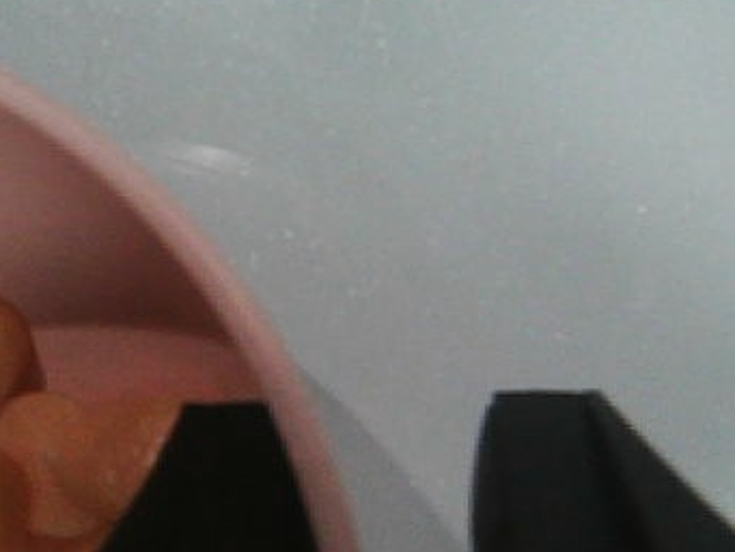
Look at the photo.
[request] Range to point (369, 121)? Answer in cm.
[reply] 15.9 centimetres
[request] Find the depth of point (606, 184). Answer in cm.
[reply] 15.4 centimetres
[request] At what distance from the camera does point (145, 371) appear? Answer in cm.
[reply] 15.1 centimetres
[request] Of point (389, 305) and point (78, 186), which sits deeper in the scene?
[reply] point (389, 305)
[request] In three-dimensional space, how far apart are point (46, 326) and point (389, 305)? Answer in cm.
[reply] 5.0 centimetres
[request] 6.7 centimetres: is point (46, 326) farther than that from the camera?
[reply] yep
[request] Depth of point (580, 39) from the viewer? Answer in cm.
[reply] 15.5 centimetres
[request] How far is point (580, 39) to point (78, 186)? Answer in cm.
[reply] 7.5 centimetres
